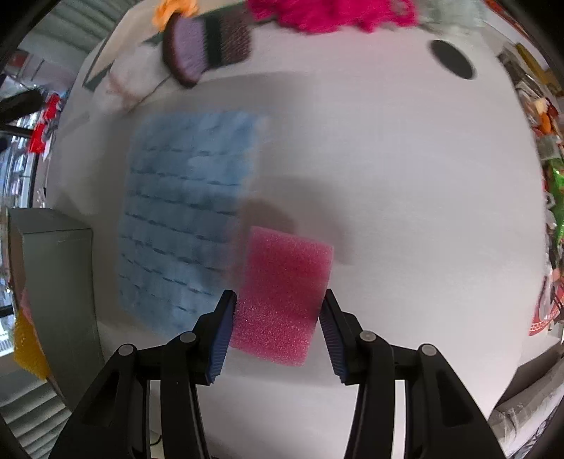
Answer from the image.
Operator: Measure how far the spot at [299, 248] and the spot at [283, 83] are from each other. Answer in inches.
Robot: 5.3 inches
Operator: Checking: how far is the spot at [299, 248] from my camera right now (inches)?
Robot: 3.9 inches
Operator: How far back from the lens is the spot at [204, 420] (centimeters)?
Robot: 17.9 centimeters
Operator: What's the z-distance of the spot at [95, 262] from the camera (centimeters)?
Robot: 19.4 centimeters
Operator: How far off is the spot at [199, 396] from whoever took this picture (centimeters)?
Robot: 17.6 centimeters
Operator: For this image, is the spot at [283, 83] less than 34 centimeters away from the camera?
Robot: Yes
